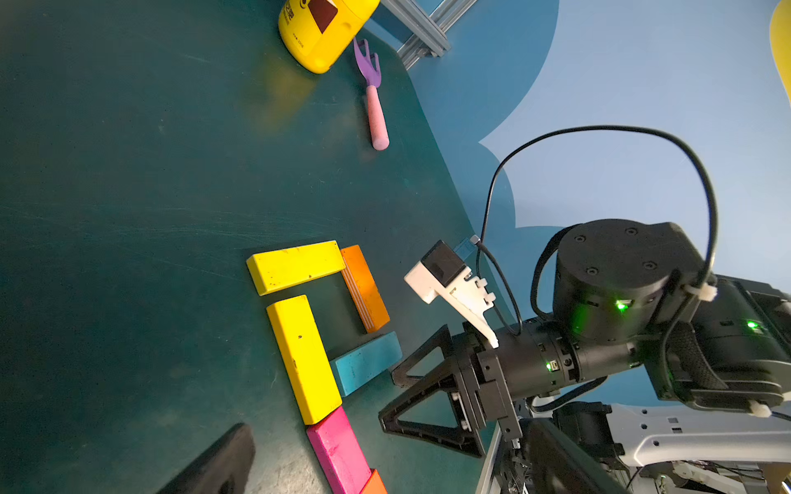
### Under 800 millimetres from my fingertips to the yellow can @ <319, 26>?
Yes.

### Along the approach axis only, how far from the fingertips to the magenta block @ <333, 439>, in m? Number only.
0.066

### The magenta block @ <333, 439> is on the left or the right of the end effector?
left

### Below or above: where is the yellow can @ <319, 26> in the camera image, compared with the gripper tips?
Above.

